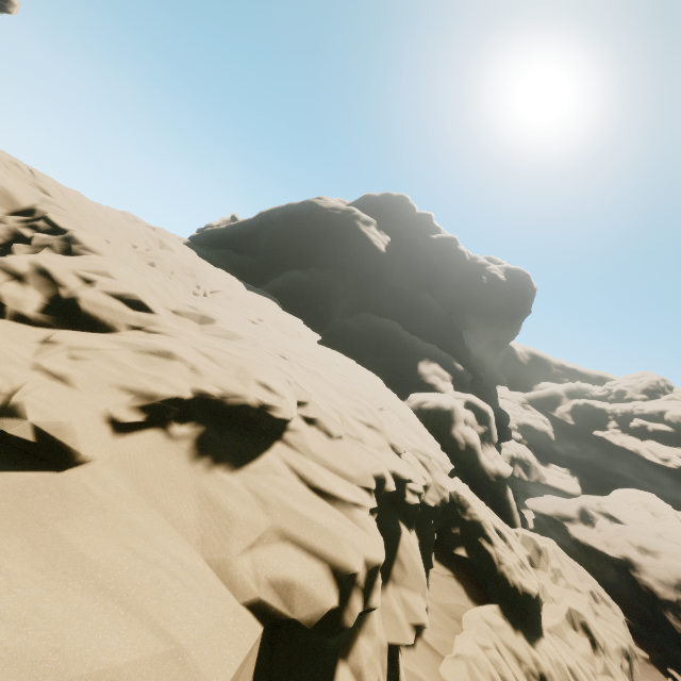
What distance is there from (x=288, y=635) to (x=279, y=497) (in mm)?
2155

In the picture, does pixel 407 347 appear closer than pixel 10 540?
No

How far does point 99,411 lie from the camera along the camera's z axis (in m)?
6.01

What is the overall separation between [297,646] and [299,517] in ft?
6.77

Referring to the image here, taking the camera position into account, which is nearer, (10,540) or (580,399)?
(10,540)

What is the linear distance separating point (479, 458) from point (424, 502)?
39.9 feet

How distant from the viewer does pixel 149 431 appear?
660cm

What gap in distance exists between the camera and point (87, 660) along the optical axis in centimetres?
362

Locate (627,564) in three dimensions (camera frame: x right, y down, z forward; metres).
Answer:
(21.40, 16.71, 25.41)

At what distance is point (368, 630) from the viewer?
7797 mm

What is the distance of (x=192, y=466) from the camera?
21.3 feet

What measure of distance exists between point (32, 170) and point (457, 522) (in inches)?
914

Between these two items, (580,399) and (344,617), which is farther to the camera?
(580,399)

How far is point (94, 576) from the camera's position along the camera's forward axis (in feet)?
14.1

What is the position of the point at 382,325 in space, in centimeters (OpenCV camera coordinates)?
(476, -175, 3859)

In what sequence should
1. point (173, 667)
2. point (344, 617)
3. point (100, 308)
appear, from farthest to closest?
point (100, 308) > point (344, 617) > point (173, 667)

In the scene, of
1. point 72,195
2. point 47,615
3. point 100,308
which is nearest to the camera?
point 47,615

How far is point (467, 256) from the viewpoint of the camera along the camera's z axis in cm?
5506

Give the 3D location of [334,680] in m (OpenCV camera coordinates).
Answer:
(-0.11, 6.63, 6.64)

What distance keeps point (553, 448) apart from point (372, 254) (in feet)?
151

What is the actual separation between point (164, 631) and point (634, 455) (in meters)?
61.5

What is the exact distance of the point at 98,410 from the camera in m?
6.00

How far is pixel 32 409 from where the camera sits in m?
5.36
